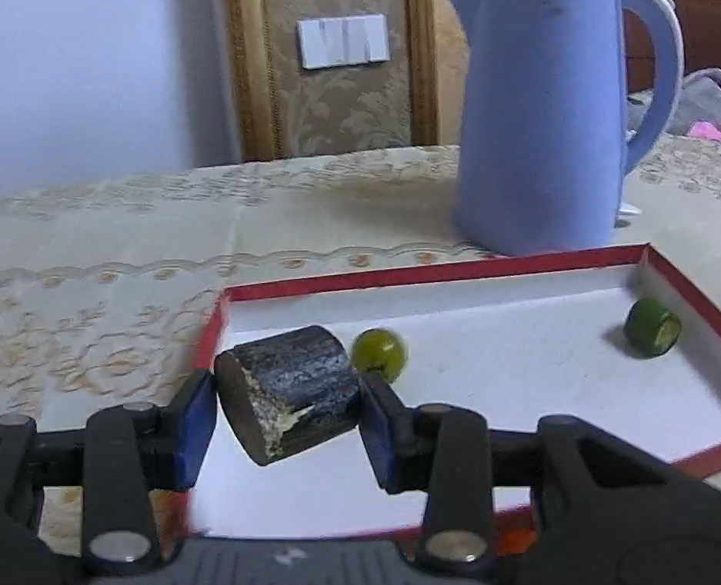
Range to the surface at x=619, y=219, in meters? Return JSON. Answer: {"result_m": 0.513}
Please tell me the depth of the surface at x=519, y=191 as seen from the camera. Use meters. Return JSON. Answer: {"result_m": 0.441}
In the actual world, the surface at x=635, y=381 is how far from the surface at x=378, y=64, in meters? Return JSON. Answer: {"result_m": 0.881}
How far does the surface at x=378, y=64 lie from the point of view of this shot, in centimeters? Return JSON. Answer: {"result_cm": 103.9}
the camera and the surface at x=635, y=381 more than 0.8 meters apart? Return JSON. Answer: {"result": false}
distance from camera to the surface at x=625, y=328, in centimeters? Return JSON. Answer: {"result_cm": 34.6}
